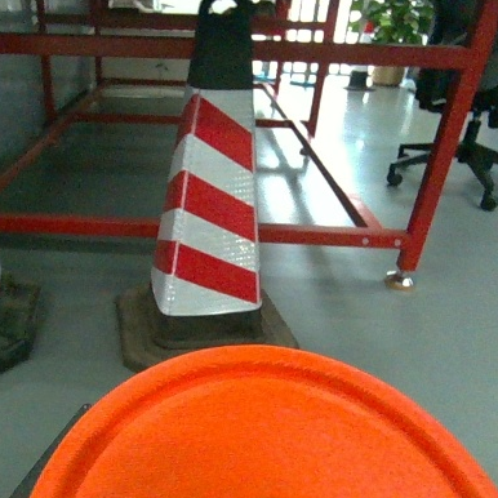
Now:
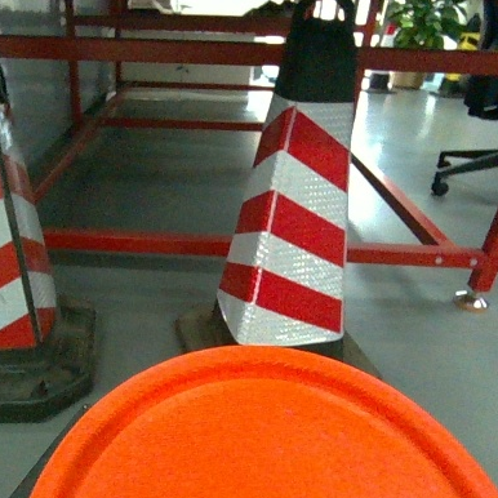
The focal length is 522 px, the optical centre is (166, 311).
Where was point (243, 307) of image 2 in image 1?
[165, 279]
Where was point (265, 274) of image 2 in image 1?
[182, 247]
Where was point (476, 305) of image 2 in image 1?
[405, 283]
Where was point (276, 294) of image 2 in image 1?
[194, 267]
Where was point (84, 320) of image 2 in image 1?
[28, 295]
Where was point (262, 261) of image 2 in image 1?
[178, 235]
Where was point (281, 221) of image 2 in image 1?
[194, 198]
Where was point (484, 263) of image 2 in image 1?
[408, 244]
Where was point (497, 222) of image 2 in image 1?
[417, 205]
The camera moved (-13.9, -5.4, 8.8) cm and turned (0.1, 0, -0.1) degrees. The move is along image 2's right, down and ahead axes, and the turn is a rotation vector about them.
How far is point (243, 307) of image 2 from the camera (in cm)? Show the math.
Match in image 1: (165, 279)
Lens distortion: small
With the camera's turn undone = (165, 279) rotated by (-0.1, 0, 0.1) degrees = (165, 280)
Shift in x = 165 − 243 = -78 px
Pixels from centre = 165 − 166 = -1 px
Depth = (focal length × move right − pixels from centre × move ahead) / shift = (522 × (-13.9) − (-1) × 8.8) / (-78) = (-7255.8 − (-8.8)) / (-78) = -7247 / (-78) = 92.9 cm
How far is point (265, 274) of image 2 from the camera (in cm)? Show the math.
Match in image 1: (182, 247)
Lens distortion: small
With the camera's turn undone = (182, 247) rotated by (-0.1, 0, 0.1) degrees = (182, 248)
Shift in x = 182 − 265 = -83 px
Pixels from centre = 182 − 166 = 16 px
Depth = (focal length × move right − pixels from centre × move ahead) / shift = (522 × (-13.9) − 16 × 8.8) / (-83) = (-7255.8 − 140.8) / (-83) = -7396.6 / (-83) = 89.1 cm
